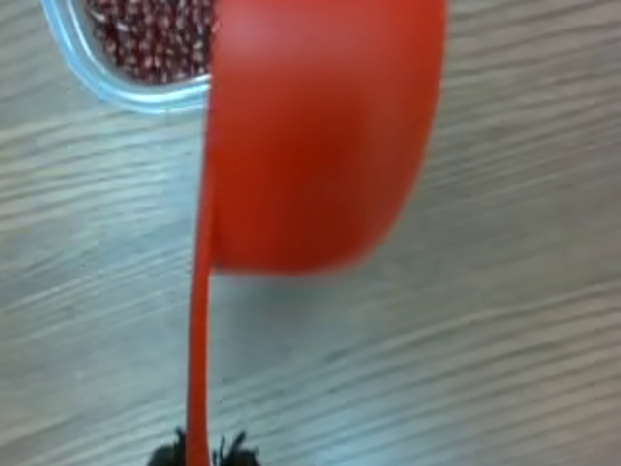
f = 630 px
From this vantage point, how far off is the spot at pixel (529, 113), in metres?
around 0.345 meters

What's the z-distance of the spot at pixel (587, 352) from the camera, in metres?
around 0.370 meters

What distance is the spot at pixel (618, 349) from the camera at, in metres?
around 0.371 meters

How far away does the spot at pixel (598, 378) sit from the point where this was shot, in metres?
around 0.373 meters

Tell me the distance from the viewpoint to the spot at pixel (523, 314). Use metres.
around 0.362 meters

What's the depth of the spot at pixel (563, 370) in this frame, in metres?
around 0.370 meters

